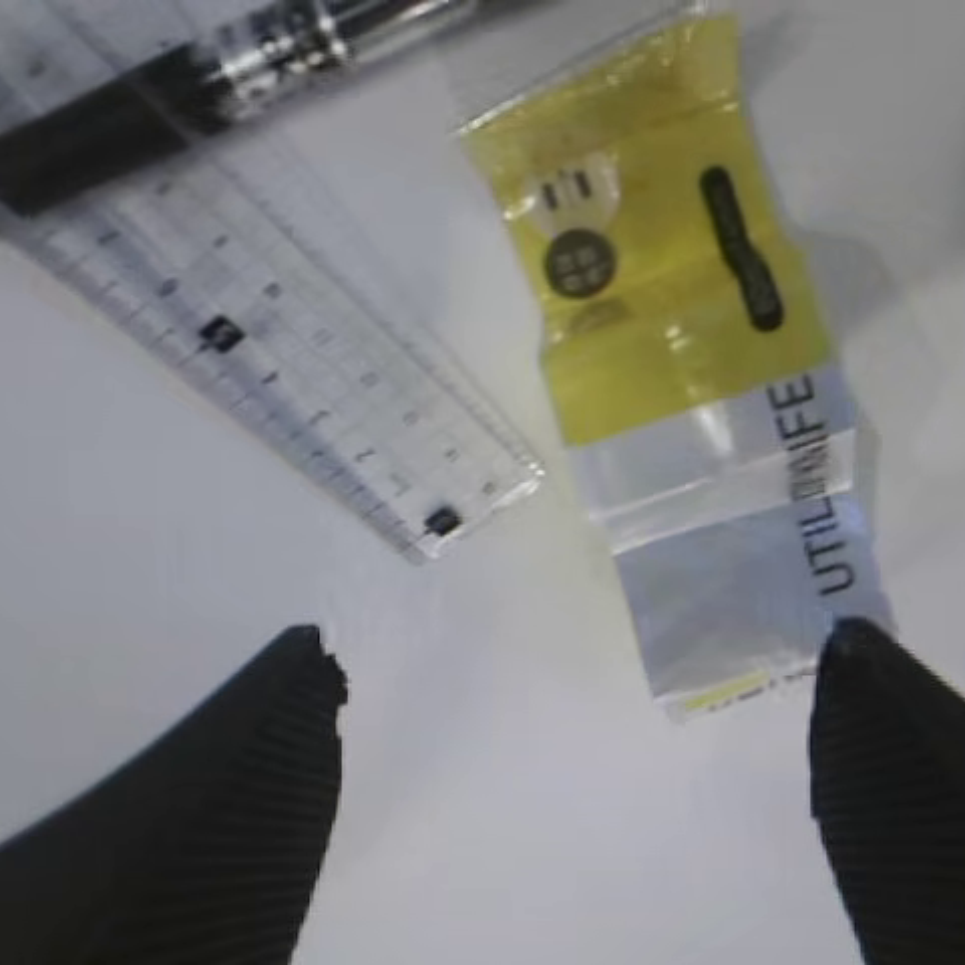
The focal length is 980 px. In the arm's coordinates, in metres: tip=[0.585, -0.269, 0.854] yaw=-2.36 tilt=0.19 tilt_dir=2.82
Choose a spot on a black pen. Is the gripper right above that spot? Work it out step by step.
Black pen: at (157, 109)
Spot straight below the gripper: (536, 412)
Error right in the picture ~ -0.048 m
Error up in the picture ~ 0.052 m
Picture right, in the arm's axes = (cos(yaw), sin(yaw)) = (cos(-2.36), sin(-2.36)) = (-0.710, -0.704)
Picture up, in the arm's axes = (-sin(yaw), cos(yaw)) = (0.704, -0.710)
Move = error right * picture right + error up * picture up = -0.048 * (-0.710, -0.704) + 0.052 * (0.704, -0.710) = (0.071, -0.003) m
New position = tip + move = (0.585, -0.269) + (0.071, -0.003) = (0.656, -0.272) m
Distance to move = sqrt(0.071**2 + (-0.003)**2) = 0.071 m
Lined up (within 0.02 m)? 0.071 >= 0.02, so no
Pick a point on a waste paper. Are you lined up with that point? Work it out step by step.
Waste paper: at (696, 380)
Spot straight below the gripper: (536, 412)
Error right in the picture ~ 0.021 m
Error up in the picture ~ 0.020 m
Picture right, in the arm's axes = (cos(yaw), sin(yaw)) = (cos(-2.36), sin(-2.36)) = (-0.710, -0.704)
Picture up, in the arm's axes = (-sin(yaw), cos(yaw)) = (0.704, -0.710)
Move = error right * picture right + error up * picture up = 0.021 * (-0.710, -0.704) + 0.020 * (0.704, -0.710) = (-0.001, -0.029) m
New position = tip + move = (0.585, -0.269) + (-0.001, -0.029) = (0.584, -0.298) m
Distance to move = sqrt((-0.001)**2 + (-0.029)**2) = 0.029 m
Lined up (within 0.02 m)? 0.029 >= 0.02, so no
